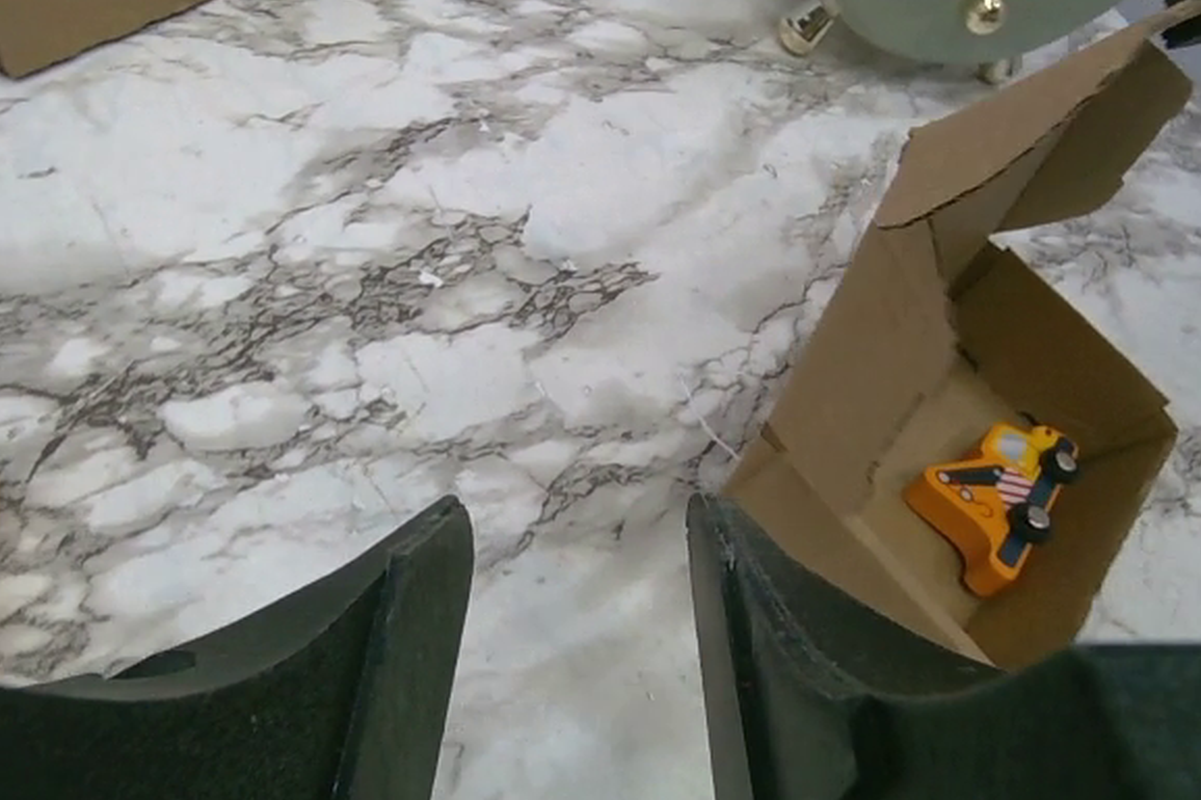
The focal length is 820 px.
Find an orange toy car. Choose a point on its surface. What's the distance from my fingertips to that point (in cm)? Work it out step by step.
Where the fingertips would meet: pixel (579, 513), depth ≈ 14.9 cm
Orange toy car: pixel (992, 499), depth ≈ 29.7 cm
Ahead = object depth - fingertip depth = 29.7 - 14.9 = 14.8 cm
Right of the fingertips ≈ 14.4 cm
Down from the fingertips ≈ 1.4 cm
Total distance = √(ahead² + right² + down²) = √(14.8² + 14.4² + 1.4²) = 20.7 cm
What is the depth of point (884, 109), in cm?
45.4
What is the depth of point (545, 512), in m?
0.26
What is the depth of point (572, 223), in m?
0.33
